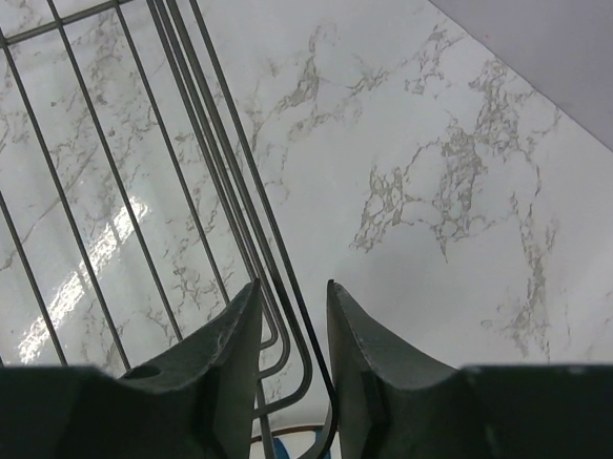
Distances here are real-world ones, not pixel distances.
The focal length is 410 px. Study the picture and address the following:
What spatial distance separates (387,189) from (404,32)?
3.62 inches

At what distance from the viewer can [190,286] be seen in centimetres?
23.1

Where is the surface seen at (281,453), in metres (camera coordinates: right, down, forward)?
(-0.014, 0.124, 0.225)

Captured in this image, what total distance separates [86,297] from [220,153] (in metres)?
0.111

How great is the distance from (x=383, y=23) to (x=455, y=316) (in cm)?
17.4

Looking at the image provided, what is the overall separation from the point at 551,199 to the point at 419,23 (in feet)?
0.420

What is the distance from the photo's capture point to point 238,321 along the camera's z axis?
0.104 m

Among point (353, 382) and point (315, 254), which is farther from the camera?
point (315, 254)

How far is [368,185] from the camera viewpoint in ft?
0.776

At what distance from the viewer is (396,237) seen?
237 millimetres

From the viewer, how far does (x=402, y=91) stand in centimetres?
23.8

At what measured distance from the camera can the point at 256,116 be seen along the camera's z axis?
234mm

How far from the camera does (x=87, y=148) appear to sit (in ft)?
0.754

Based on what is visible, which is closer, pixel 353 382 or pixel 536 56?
pixel 353 382

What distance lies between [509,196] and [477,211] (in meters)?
0.021

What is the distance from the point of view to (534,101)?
0.242 metres

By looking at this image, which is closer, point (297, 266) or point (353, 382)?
point (353, 382)

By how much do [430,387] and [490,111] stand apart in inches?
9.27

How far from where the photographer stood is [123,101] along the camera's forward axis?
0.231 metres

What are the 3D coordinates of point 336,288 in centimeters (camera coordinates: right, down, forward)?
(1.0, 2.0, 13.9)

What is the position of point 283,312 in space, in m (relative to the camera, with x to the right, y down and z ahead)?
(-0.013, 0.047, 0.234)
